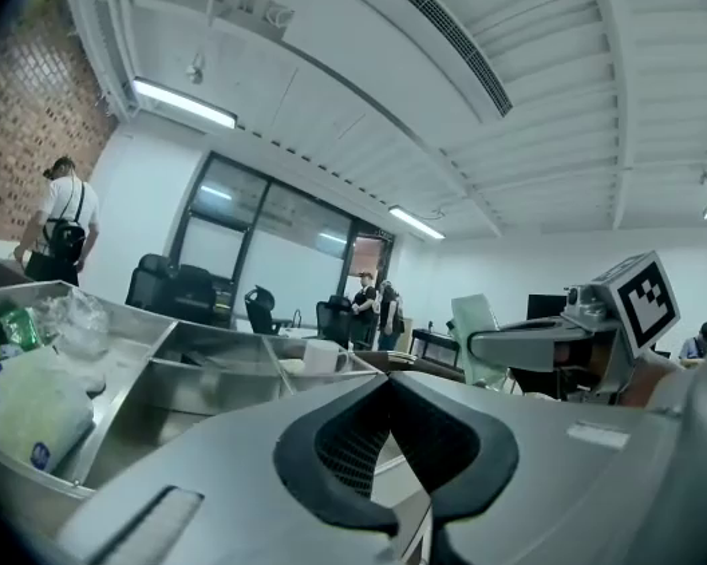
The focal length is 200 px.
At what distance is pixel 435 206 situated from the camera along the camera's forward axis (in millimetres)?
2836

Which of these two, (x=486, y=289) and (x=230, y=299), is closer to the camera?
(x=230, y=299)

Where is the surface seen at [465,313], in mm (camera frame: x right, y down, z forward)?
(109, 33, 180)

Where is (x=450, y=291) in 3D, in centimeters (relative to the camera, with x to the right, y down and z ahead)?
(177.0, 18.3, 344.1)

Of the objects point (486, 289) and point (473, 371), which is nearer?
point (473, 371)

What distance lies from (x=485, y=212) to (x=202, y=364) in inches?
122.23

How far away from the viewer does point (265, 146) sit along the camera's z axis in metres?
2.21

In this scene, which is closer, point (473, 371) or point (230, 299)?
point (473, 371)

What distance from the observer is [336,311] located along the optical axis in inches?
90.94

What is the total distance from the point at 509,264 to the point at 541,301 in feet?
3.39

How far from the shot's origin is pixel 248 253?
2.63m

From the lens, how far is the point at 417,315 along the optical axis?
12.412 ft

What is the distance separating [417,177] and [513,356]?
2632 mm

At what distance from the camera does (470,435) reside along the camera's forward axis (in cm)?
4.8

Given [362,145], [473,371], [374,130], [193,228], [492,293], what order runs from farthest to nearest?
[492,293], [193,228], [362,145], [374,130], [473,371]

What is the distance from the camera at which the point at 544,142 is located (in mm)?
1055

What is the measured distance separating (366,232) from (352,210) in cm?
47.0

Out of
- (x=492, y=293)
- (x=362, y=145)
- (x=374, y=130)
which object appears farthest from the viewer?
(x=492, y=293)

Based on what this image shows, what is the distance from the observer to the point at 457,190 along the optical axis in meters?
2.02

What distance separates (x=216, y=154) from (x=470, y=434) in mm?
3410

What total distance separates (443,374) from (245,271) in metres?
2.73

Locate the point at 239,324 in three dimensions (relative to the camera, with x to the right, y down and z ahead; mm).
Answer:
(-1381, 520, 2309)

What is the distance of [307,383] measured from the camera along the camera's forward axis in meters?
0.34
